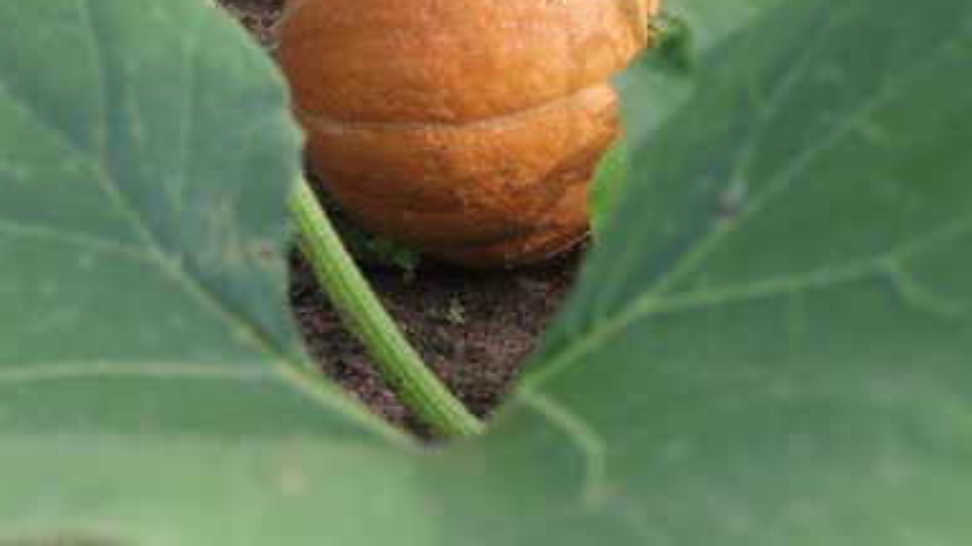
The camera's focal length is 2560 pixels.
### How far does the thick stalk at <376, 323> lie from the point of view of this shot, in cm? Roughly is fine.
125 centimeters.

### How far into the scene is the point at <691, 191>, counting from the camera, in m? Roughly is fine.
0.85 meters.

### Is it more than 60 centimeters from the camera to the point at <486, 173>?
Yes.

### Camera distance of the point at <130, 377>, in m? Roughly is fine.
0.85 meters.

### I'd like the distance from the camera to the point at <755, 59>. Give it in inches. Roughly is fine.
34 inches.

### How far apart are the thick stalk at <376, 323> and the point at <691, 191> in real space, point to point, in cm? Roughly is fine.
41 centimeters.

